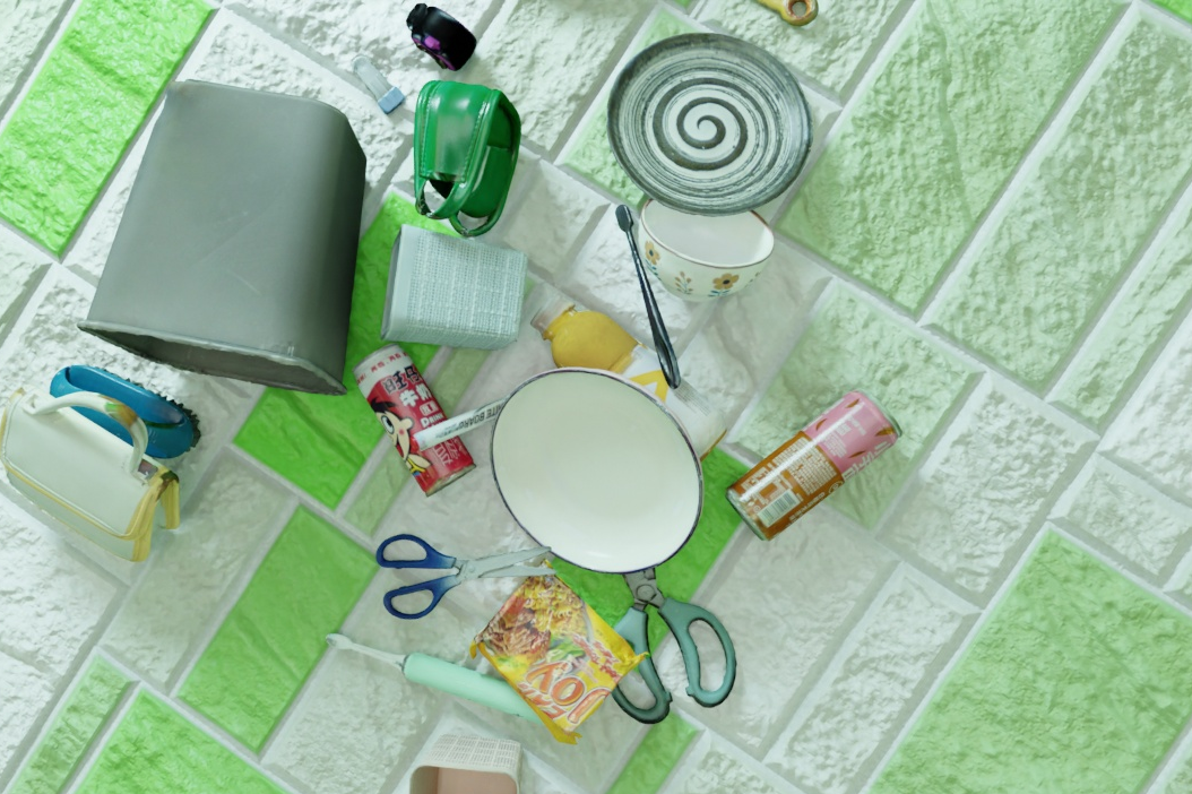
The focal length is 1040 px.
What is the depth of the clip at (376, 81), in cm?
95.2
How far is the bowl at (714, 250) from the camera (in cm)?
88.4
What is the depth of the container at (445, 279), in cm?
89.5
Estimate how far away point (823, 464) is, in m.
0.854
